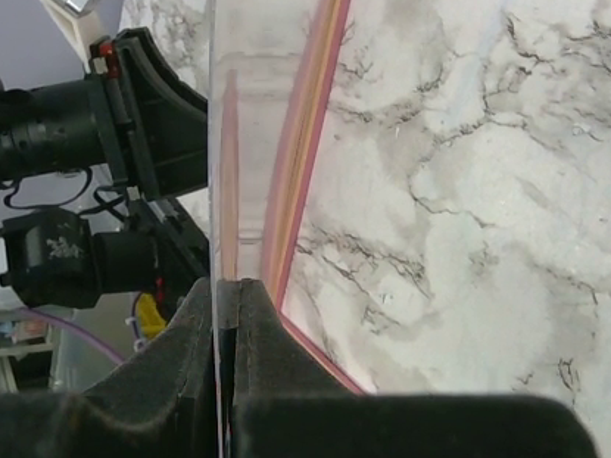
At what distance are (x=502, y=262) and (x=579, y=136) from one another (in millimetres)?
66

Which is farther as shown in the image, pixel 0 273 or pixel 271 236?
pixel 0 273

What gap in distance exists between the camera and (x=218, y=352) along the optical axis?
0.095m

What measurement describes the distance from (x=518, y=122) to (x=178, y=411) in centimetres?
24.0

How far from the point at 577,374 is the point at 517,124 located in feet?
0.363

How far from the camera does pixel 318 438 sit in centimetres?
3.3

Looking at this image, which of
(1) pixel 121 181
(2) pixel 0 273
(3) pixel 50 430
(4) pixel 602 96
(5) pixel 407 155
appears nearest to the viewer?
(3) pixel 50 430

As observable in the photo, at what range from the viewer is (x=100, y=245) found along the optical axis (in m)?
0.547

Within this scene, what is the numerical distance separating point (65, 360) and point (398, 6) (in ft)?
2.735

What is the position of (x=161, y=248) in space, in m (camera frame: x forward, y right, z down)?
(0.578, -0.147, 0.019)

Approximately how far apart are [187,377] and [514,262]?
0.722 feet

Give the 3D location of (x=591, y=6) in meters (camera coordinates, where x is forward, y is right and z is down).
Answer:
(0.239, 0.115, -0.090)

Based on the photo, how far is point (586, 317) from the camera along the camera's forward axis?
0.810 feet

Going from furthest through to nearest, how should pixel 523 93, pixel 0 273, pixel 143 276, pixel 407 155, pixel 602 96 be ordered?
pixel 143 276 → pixel 0 273 → pixel 407 155 → pixel 523 93 → pixel 602 96

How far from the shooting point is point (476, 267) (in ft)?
0.945

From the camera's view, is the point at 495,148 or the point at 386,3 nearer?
the point at 495,148

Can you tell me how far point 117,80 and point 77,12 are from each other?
4.5cm

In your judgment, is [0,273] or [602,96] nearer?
[602,96]

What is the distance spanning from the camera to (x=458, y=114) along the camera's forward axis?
0.960ft

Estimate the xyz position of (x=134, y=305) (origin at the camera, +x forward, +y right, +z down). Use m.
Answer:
(0.658, -0.198, 0.089)

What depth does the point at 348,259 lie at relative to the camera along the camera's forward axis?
1.193 ft

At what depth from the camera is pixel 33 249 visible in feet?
1.613

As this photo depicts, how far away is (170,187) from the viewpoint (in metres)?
0.366
